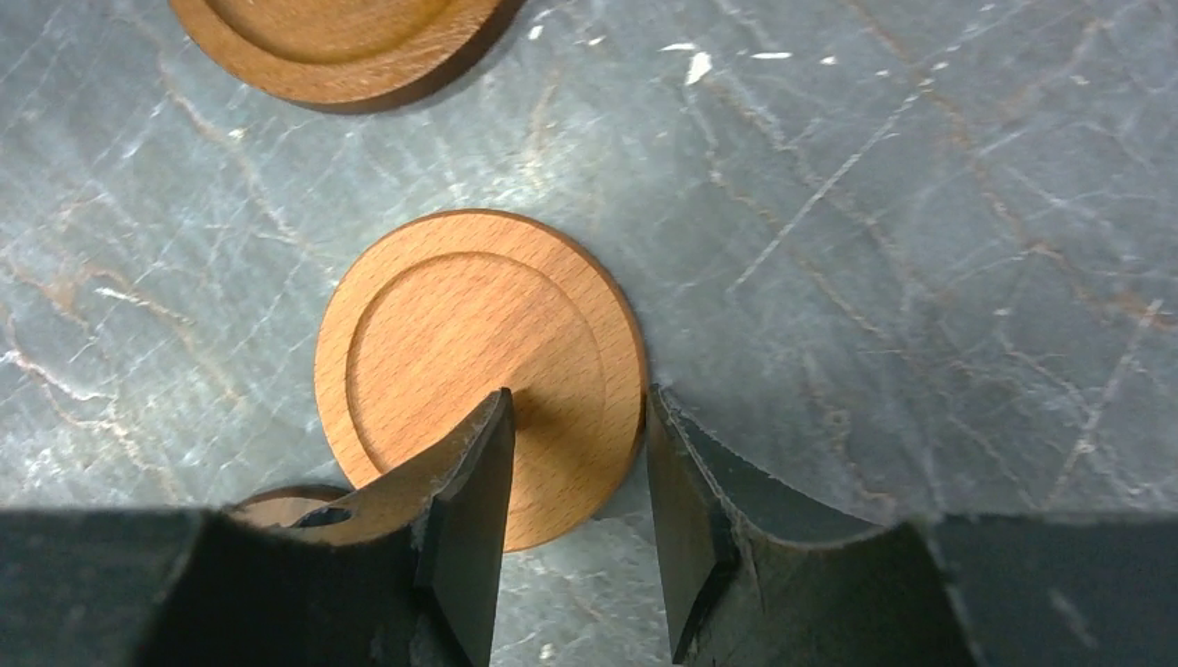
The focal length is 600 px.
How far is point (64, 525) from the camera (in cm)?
3.3
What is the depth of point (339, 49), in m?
0.15
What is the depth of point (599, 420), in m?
0.15
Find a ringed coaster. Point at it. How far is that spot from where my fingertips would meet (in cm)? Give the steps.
Where the fingertips would meet: pixel (579, 403), depth: about 15.0 cm
Ringed coaster: pixel (477, 306), depth: about 15.6 cm
Forward = object depth - fingertip depth = 15.6 - 15.0 = 0.6 cm
Right of the fingertips: about -2.7 cm
Down from the fingertips: about -2.4 cm
Total distance = sqrt(forward^2 + right^2 + down^2) = sqrt(0.6^2 + (-2.7)^2 + (-2.4)^2) = 3.7 cm
